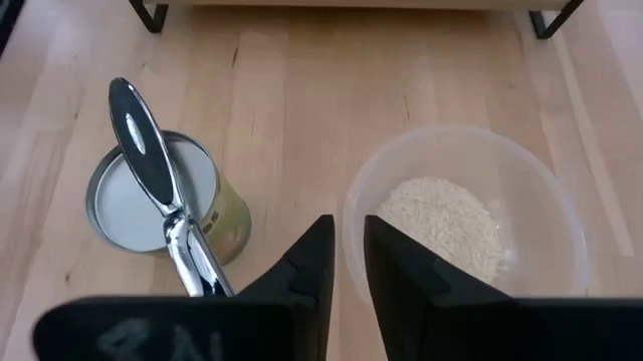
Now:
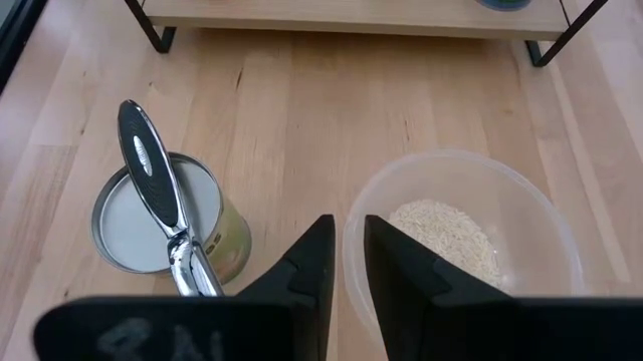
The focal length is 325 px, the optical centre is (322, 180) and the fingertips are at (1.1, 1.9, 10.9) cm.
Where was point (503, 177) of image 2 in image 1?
[506, 152]
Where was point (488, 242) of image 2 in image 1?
[491, 218]
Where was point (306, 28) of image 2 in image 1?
[303, 2]
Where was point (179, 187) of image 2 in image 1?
[174, 165]
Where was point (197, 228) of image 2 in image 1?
[193, 206]
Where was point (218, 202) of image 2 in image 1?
[214, 179]
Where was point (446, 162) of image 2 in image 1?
[447, 137]
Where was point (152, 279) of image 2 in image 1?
[150, 258]
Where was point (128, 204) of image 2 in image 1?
[123, 183]
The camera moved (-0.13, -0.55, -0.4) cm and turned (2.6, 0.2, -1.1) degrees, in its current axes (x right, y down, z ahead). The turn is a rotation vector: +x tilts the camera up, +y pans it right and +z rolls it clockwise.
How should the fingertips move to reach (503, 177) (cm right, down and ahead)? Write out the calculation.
In image 1: (506, 152)
Lens distortion: small
Corrected for the turn = (506, 152) rotated by (-2.6, -0.2, 1.1) degrees = (504, 170)
Disparity in y = 170 - 177 = -7 px, too small to triangulate
Depth ≈ 24.2 cm
Right of the camera = (x - centre x) × depth / focal length = (503 - 322) × 24.2 / 325 = 13.5 cm
Down from the camera = (y - centre y) × depth / focal length = (177 - 180) × 24.2 / 325 = -0.2 cm
From the fingertips = (right, down, depth) - fingertips = (13.5, -0.2, 24.2) - (1.1, 1.9, 10.9) = (12.4, -2.1, 13.3) cm
Between the fingers? no
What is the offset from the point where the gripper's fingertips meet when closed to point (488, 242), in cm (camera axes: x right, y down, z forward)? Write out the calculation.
In image 1: (491, 218)
Lens distortion: small
Corrected for the turn = (491, 218) rotated by (-2.6, -0.2, 1.1) degrees = (490, 236)
Disparity in y = 236 - 242 = -6 px, too small to triangulate
Depth ≈ 25.5 cm
Right of the camera = (x - centre x) × depth / focal length = (488 - 322) × 25.5 / 325 = 13.0 cm
Down from the camera = (y - centre y) × depth / focal length = (242 - 180) × 25.5 / 325 = 4.9 cm
From the fingertips = (right, down, depth) - fingertips = (13.0, 4.9, 25.5) - (1.1, 1.9, 10.9) = (11.9, 3.0, 14.6) cm
Between the fingers? no
